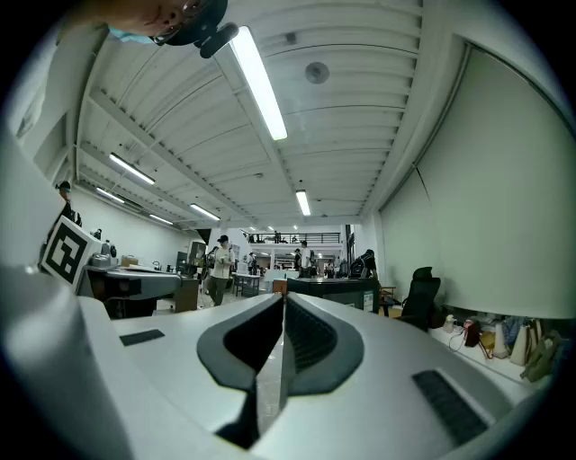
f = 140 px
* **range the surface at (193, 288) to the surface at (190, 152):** 2.44 m
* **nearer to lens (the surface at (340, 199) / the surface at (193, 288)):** the surface at (193, 288)
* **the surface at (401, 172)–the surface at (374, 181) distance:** 0.83 m
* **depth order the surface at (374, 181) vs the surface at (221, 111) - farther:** the surface at (374, 181)
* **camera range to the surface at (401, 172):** 1.72 m
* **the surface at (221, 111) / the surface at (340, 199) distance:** 3.06 m
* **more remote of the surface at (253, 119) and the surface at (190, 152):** the surface at (190, 152)
